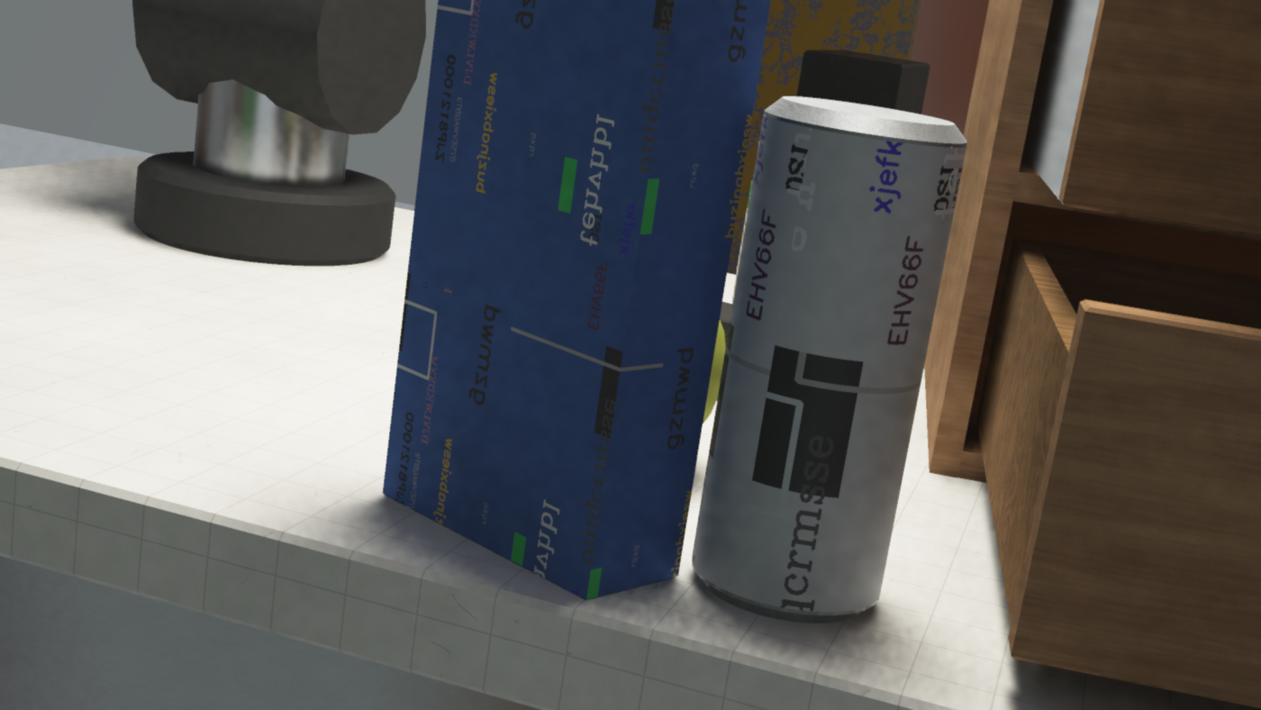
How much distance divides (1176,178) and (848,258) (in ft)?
0.372

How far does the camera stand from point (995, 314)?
0.795 m

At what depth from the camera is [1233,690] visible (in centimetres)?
38.2

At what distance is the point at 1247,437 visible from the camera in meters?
0.369

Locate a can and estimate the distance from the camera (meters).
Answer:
(825, 356), 0.402 meters

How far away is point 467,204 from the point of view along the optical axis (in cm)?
43.6

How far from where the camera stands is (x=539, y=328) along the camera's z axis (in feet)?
1.377

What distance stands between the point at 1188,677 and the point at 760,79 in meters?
3.372

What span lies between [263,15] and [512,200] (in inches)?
14.54

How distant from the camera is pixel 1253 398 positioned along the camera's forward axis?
367mm

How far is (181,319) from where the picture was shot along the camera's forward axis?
64.0 cm

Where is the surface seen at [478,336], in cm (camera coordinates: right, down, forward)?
(-4.2, -0.5, 43.7)

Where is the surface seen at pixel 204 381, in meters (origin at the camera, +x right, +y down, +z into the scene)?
(-0.150, 0.009, 0.560)

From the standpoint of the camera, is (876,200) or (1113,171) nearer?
(876,200)

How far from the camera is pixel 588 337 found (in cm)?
40.7

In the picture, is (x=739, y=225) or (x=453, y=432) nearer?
(x=453, y=432)

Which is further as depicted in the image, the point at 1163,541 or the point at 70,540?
the point at 70,540

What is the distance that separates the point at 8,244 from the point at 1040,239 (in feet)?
1.605
